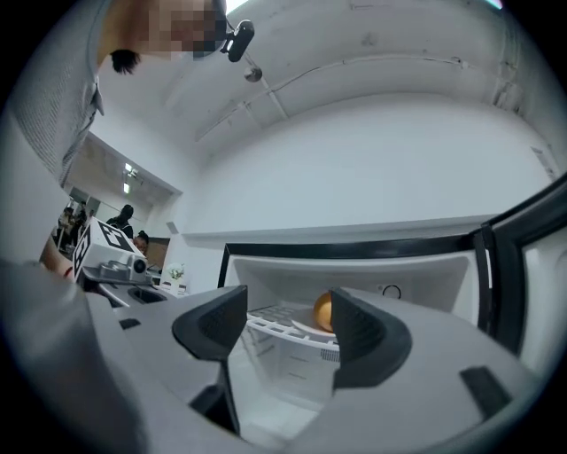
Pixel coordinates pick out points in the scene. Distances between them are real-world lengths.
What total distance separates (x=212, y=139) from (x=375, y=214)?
3032 mm

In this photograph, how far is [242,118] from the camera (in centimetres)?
182.0

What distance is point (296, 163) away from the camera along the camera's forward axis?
4.042 feet

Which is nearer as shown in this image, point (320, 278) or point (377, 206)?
point (320, 278)

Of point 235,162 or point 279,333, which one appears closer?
point 279,333

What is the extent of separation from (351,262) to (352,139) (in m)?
1.29

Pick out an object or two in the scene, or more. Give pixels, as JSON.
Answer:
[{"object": "bun", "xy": [322, 311]}, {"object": "white plate", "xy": [306, 325]}]

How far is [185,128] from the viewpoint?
1.96 metres

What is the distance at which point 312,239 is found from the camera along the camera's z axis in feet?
3.31

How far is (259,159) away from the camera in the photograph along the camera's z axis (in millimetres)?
1579

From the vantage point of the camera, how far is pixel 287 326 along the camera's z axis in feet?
0.63

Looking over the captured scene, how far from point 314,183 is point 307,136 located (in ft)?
2.26

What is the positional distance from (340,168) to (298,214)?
49.8 cm

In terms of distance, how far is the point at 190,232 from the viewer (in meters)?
1.75

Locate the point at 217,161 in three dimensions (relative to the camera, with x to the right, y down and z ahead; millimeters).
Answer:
(-1334, -1213, 2278)

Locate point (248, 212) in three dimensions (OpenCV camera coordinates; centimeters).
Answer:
(-38.0, -12.3, 130.2)

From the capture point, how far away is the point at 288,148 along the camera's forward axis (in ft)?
4.55

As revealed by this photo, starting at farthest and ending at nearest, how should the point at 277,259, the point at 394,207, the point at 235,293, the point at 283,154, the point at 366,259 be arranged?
the point at 283,154
the point at 394,207
the point at 277,259
the point at 366,259
the point at 235,293
